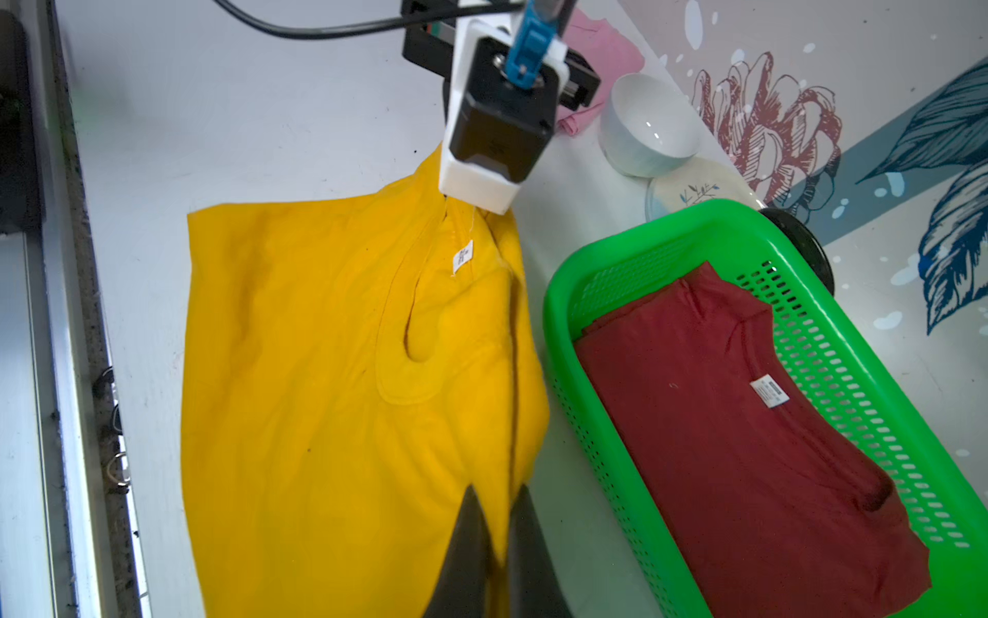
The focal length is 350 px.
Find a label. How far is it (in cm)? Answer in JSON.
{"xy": [766, 387], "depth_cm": 32.6}
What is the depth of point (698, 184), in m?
0.45
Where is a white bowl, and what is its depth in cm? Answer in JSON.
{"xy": [650, 123], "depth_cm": 43.1}
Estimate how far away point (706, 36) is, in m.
0.52
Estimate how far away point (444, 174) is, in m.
0.13
